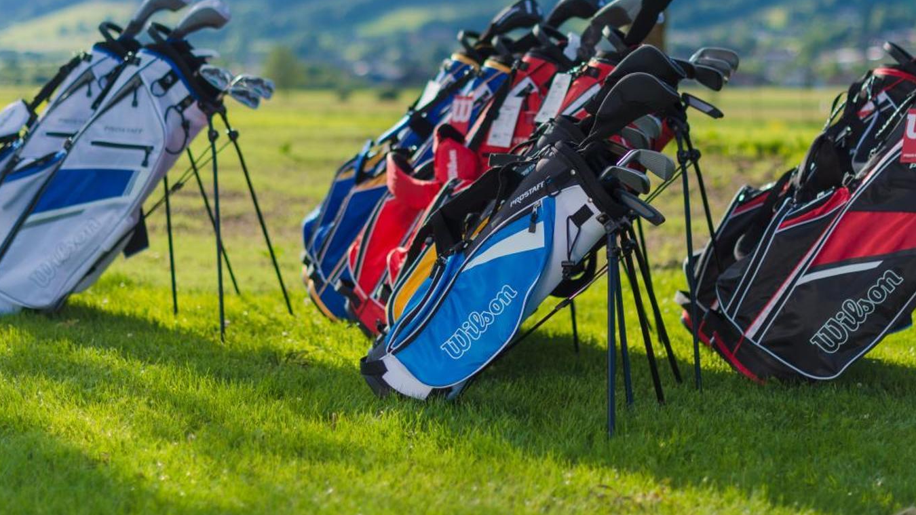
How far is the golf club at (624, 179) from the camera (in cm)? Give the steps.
Edge pixels: (604, 171), (650, 190)
True span ≈ 17.9 cm
Apparent span = √((650 - 604)² + (190 - 171)²) = 50 px
Focal length ≈ 1180 px
Depth = focal length × true span / apparent span = 1180 × 17.9 / 50 = 422.4 cm
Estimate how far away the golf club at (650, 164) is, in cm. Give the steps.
Edge pixels: (622, 156), (675, 171)
True span ≈ 19.6 cm
Apparent span = √((675 - 622)² + (171 - 156)²) = 55 px
Depth = focal length × true span / apparent span = 1180 × 19.6 / 55 = 420.5 cm
